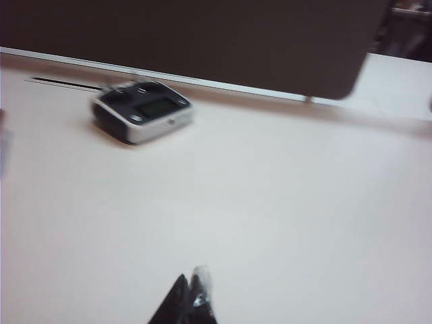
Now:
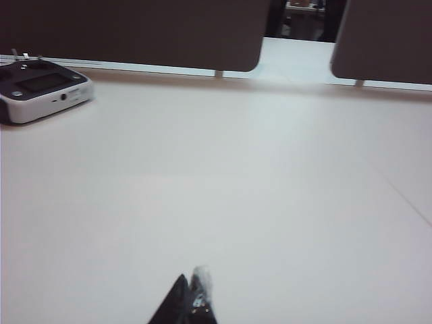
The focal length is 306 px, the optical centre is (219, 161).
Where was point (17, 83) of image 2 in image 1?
[136, 106]
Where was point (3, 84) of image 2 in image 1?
[124, 106]
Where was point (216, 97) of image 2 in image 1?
[304, 128]
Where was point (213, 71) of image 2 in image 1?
[304, 97]
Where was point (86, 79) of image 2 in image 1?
[190, 105]
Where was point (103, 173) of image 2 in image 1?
[202, 206]
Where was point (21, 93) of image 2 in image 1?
[140, 118]
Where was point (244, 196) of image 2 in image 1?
[327, 252]
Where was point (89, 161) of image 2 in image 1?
[190, 191]
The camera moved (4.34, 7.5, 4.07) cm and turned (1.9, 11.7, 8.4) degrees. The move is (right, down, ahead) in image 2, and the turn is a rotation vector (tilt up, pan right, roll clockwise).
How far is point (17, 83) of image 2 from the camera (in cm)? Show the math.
Match in image 1: (136, 106)
Lens distortion: small
Without the rotation = (136, 106) rotated by (-1.9, -11.7, -8.4) degrees = (57, 131)
Shift in y = 131 - 83 = 48 px
Pixels from centre = 131 - 161 = -30 px
Depth = (focal length * move down - pixels from centre * move ahead) / shift = (306 * 7.5 - (-30) * 4.07) / 48 = (2295 - (-122.1)) / 48 = 2417.1 / 48 = 50.4 cm
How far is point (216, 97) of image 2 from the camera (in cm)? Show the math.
Match in image 1: (304, 128)
Lens distortion: small
Without the rotation = (304, 128) rotated by (-1.9, -11.7, -8.4) degrees = (235, 132)
Shift in y = 132 - 97 = 35 px
Pixels from centre = 132 - 161 = -29 px
Depth = (focal length * move down - pixels from centre * move ahead) / shift = (306 * 7.5 - (-29) * 4.07) / 35 = (2295 - (-118.03)) / 35 = 2413.03 / 35 = 68.9 cm
